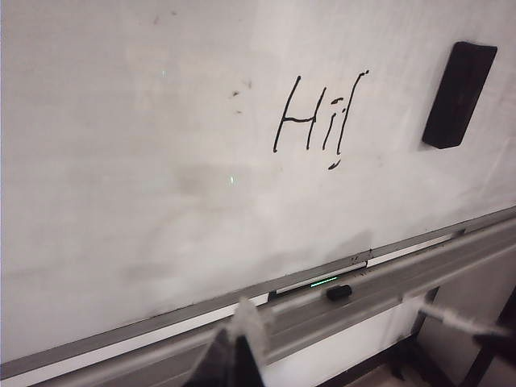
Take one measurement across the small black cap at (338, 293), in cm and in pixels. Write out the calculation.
Actual size ≈ 3.8 cm
Edges: (325, 295), (351, 292)
Apparent size = sqrt((351 - 325)^2 + (295 - 292)^2) = 26 px
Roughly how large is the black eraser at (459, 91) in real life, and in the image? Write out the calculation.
Actual size ≈ 12.7 cm
Edges: (440, 148), (476, 44)
Apparent size = sqrt((476 - 440)^2 + (148 - 44)^2) = 110 px
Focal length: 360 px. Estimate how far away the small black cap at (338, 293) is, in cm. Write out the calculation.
Depth = focal length * actual size / apparent size = 360 * 3.8 / 26 = 52.6 cm
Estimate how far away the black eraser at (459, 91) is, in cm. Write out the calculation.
Depth = focal length * actual size / apparent size = 360 * 12.7 / 110 = 41.6 cm
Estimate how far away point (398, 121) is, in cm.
43.8
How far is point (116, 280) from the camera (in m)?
0.327
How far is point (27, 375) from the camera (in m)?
0.315
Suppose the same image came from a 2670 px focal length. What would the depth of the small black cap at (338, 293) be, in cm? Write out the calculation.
Depth = focal length * actual size / apparent size = 2670 * 3.8 / 26 = 390.2 cm
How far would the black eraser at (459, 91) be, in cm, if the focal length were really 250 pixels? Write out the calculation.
Depth = focal length * actual size / apparent size = 250 * 12.7 / 110 = 28.9 cm
